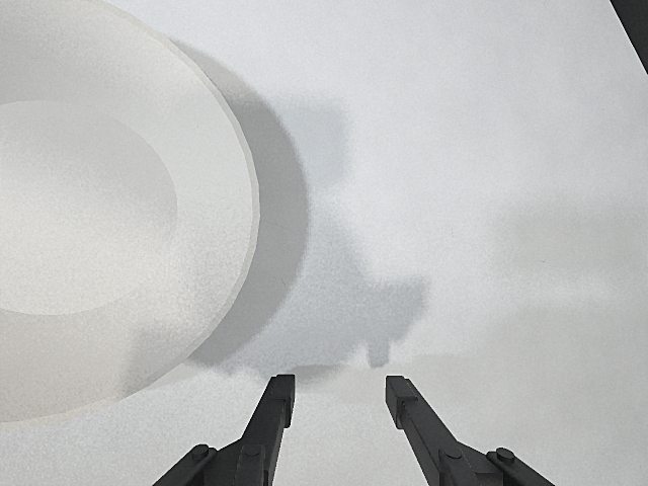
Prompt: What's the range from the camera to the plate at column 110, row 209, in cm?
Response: 12.5

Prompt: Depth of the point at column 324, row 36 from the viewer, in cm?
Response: 16.2

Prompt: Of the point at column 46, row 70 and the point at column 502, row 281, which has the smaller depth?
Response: point at column 46, row 70

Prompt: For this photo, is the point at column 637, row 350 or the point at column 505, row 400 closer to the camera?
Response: point at column 505, row 400

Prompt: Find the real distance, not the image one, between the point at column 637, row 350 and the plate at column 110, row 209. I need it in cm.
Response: 38.8

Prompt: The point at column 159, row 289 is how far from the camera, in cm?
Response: 12.7

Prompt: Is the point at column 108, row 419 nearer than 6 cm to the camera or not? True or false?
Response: false

